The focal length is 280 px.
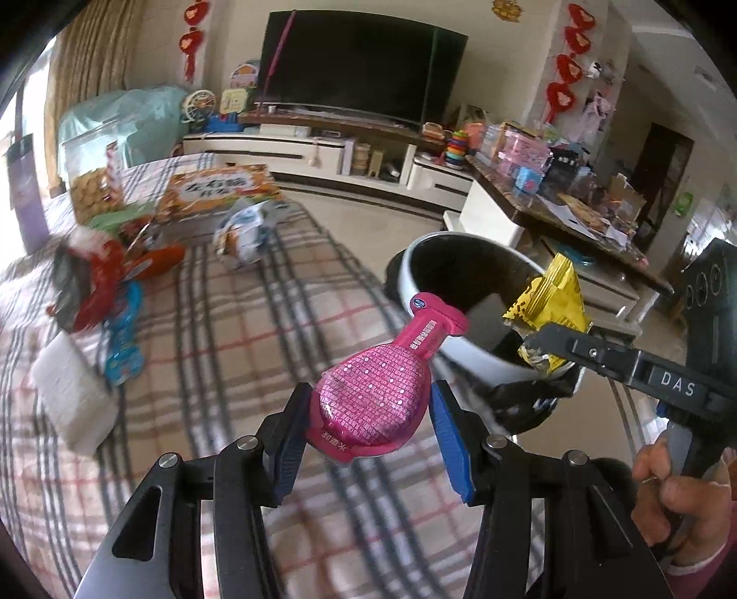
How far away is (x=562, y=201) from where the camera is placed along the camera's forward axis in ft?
3.115

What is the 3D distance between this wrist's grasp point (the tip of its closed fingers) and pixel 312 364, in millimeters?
74

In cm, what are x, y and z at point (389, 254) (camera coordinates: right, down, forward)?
(7.4, -27.9, 121.8)

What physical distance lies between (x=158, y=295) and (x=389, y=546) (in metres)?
0.256

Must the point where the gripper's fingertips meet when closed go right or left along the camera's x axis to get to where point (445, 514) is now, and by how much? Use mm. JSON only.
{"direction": "right", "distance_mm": 43}

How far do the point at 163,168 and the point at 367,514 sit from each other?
25.59 inches

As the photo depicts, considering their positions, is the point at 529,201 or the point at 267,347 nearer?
the point at 267,347

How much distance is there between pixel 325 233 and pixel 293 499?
10.57 inches

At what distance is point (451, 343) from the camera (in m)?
0.203

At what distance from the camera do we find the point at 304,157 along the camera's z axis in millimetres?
1410

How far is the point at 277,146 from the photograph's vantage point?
53.50 inches

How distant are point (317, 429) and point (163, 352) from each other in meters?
0.148

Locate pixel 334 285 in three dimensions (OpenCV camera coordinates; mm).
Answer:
(-32, -27, 234)

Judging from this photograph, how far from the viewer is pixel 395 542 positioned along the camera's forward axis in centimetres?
12.0

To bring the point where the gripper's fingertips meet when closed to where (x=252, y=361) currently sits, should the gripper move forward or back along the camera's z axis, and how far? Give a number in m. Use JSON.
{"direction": "forward", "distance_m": 0.052}

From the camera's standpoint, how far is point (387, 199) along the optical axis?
5.155ft

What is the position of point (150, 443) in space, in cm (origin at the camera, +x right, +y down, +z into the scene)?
(-13.7, 7.7, 12.3)

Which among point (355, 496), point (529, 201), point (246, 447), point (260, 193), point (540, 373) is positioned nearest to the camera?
point (246, 447)

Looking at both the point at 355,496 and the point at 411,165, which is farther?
the point at 411,165

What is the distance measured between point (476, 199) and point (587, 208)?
0.547m

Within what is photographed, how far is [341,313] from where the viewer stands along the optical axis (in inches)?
8.57

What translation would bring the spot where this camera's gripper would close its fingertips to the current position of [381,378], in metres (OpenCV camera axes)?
(0.004, -0.010, -0.017)

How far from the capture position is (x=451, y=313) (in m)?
0.156

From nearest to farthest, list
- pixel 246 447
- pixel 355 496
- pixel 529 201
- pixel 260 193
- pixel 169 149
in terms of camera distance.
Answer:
1. pixel 246 447
2. pixel 355 496
3. pixel 260 193
4. pixel 529 201
5. pixel 169 149

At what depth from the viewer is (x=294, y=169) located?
1465 mm

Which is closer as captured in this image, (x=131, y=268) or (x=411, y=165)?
(x=131, y=268)

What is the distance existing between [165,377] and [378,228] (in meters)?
1.321
